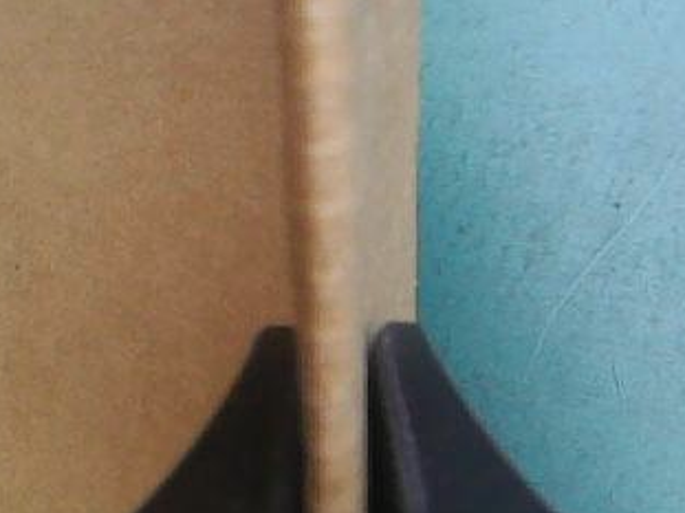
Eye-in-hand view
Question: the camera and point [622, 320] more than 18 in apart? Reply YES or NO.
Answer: NO

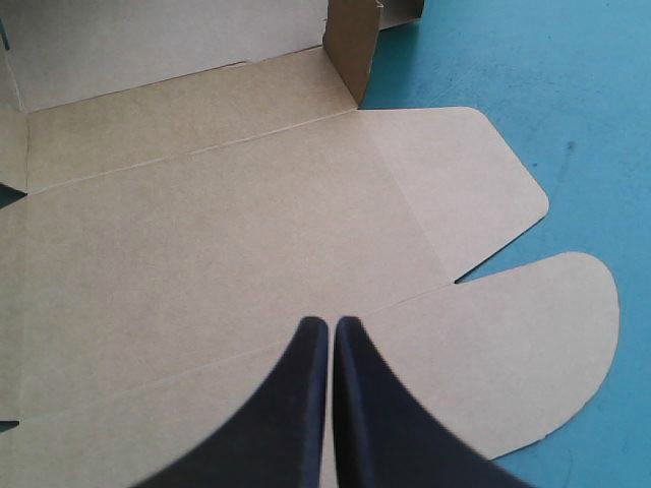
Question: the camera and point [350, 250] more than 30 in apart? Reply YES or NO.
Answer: NO

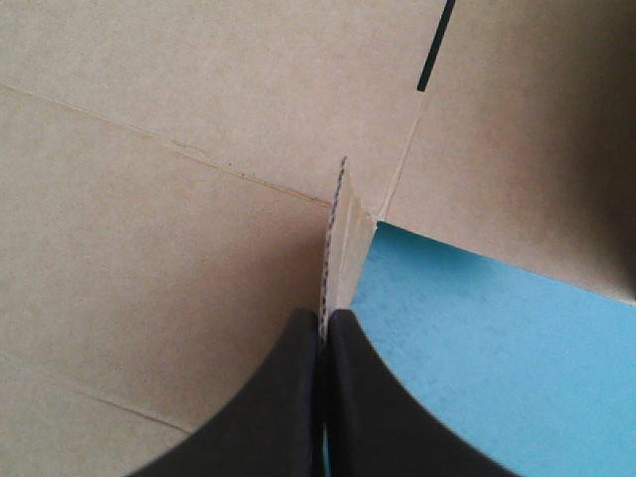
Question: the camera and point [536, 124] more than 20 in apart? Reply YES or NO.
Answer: NO

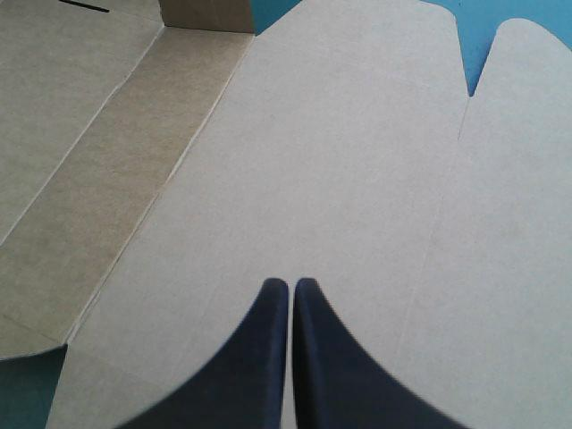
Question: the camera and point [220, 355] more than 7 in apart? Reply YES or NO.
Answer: NO

